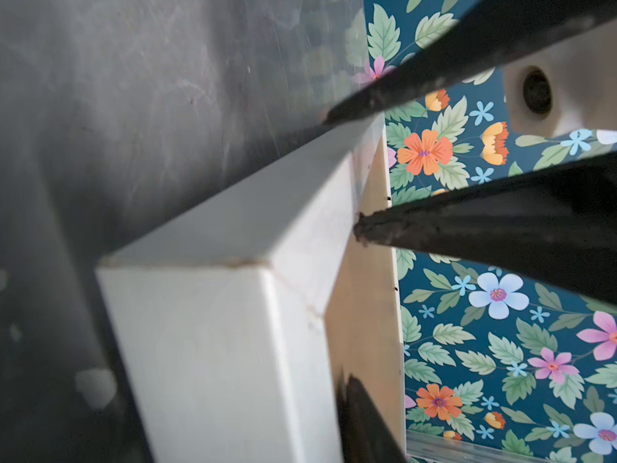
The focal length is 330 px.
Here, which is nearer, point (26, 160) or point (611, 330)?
point (26, 160)

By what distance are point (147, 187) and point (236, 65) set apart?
0.079 metres

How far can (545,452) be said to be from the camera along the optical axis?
70.2cm

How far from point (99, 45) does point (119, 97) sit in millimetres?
13

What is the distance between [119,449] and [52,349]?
0.027 meters

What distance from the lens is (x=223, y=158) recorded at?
0.135 metres

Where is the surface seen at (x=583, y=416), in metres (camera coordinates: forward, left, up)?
(0.653, -0.486, -0.308)

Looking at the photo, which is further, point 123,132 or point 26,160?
point 123,132

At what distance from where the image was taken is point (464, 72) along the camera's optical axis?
74mm

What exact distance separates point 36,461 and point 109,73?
0.089m

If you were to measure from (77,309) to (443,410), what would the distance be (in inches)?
31.94

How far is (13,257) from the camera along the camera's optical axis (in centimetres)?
6.3

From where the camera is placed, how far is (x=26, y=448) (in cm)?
6.6

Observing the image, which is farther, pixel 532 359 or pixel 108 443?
pixel 532 359

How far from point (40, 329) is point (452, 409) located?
2.674 ft

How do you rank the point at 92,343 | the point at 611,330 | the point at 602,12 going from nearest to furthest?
the point at 602,12
the point at 92,343
the point at 611,330

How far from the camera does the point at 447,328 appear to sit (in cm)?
66.8

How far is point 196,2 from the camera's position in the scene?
0.391 ft

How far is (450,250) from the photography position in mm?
101

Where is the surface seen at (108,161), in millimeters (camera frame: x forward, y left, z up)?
(84, 55, 18)

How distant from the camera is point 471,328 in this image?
653 mm

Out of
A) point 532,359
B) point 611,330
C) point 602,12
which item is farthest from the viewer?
point 532,359

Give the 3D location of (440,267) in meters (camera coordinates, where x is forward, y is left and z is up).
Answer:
(0.627, -0.235, -0.059)
